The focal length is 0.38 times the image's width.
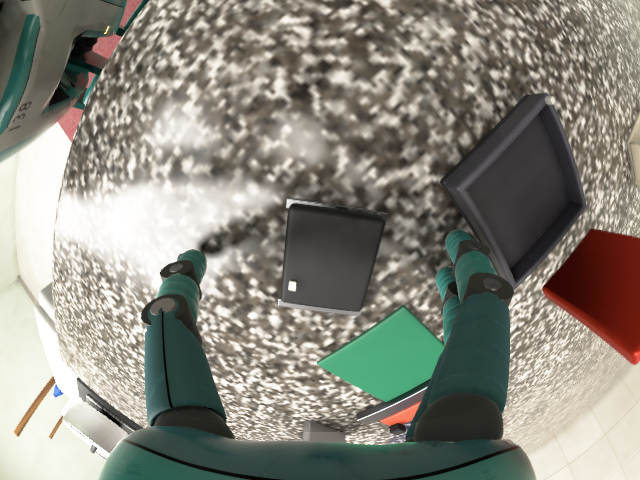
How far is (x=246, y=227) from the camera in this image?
0.436ft

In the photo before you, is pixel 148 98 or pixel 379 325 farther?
pixel 379 325

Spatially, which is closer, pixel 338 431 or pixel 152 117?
pixel 152 117

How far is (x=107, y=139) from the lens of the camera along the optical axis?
4.36 inches

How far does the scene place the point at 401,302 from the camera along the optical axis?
0.492 feet

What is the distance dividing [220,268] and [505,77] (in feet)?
0.697

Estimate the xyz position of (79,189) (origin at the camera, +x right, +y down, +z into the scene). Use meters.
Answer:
(-0.192, -0.040, 0.124)

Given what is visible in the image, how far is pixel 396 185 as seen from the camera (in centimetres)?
12.1

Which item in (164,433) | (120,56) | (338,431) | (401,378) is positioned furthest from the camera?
(338,431)

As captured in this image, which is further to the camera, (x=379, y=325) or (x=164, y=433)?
(x=379, y=325)

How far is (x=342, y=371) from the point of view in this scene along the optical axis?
0.173 meters

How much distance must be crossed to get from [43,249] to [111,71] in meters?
2.754

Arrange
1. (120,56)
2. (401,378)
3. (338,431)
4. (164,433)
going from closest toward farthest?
(164,433) < (120,56) < (401,378) < (338,431)

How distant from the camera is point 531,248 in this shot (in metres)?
0.125

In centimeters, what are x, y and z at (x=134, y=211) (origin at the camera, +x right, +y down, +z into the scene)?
(-12.5, -1.9, 13.1)

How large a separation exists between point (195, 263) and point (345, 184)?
88mm

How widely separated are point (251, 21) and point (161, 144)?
8.6 cm

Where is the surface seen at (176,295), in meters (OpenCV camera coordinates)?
(-0.056, 0.022, 0.083)

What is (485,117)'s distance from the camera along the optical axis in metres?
0.103

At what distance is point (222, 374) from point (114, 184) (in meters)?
0.183

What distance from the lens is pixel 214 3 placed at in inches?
3.19

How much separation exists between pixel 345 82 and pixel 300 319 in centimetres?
14.4

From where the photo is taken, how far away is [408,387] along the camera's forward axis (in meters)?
0.184
